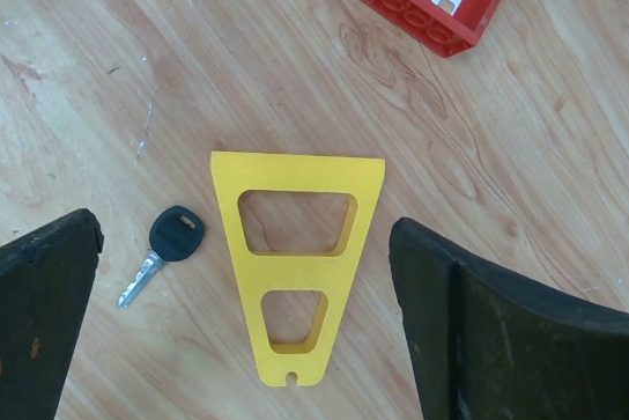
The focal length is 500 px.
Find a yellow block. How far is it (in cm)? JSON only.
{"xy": [244, 171], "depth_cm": 26.2}
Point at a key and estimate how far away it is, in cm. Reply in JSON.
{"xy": [176, 235], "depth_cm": 26.7}
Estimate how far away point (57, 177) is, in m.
0.262
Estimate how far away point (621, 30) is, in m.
0.314
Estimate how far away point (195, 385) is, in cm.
27.2
